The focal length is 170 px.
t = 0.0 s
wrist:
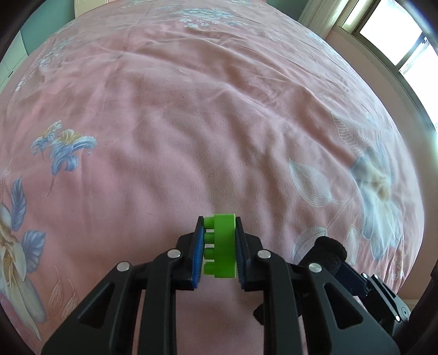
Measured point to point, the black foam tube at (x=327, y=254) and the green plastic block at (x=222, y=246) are 8.1 centimeters apart.
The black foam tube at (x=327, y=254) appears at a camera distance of 9.9 centimeters.
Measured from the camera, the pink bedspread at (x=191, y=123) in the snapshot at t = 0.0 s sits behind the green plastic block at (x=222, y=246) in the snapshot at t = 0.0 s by 6.7 centimeters.
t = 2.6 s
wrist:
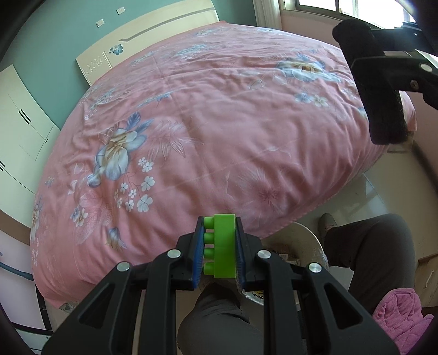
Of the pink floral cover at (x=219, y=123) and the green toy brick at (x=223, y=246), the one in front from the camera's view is the green toy brick.
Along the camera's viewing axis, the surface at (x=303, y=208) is 32.2 centimeters out.
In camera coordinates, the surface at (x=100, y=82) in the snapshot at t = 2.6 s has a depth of 113.4 centimeters.
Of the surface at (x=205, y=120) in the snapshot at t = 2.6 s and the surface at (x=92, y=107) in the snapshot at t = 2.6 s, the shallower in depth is the surface at (x=205, y=120) in the snapshot at t = 2.6 s.
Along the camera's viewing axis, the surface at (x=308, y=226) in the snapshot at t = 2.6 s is 67.5 centimeters out.
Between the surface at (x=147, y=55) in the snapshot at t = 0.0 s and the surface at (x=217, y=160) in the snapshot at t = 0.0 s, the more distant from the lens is the surface at (x=147, y=55) in the snapshot at t = 0.0 s.
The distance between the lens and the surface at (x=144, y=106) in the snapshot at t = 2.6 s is 44.4 centimeters.
